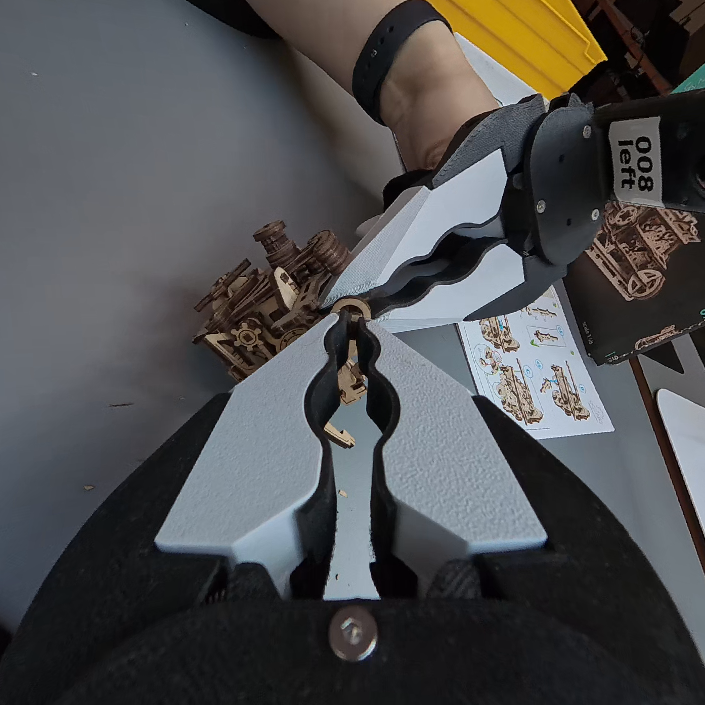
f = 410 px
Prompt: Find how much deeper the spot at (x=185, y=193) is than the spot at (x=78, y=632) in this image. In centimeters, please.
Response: ~16.0cm

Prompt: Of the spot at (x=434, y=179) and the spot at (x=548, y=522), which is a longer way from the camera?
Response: The spot at (x=434, y=179)

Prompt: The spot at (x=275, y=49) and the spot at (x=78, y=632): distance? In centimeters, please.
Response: ~38.3cm

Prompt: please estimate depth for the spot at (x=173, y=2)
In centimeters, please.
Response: ~27.9cm

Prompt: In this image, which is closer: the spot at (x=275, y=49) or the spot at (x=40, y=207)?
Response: The spot at (x=40, y=207)

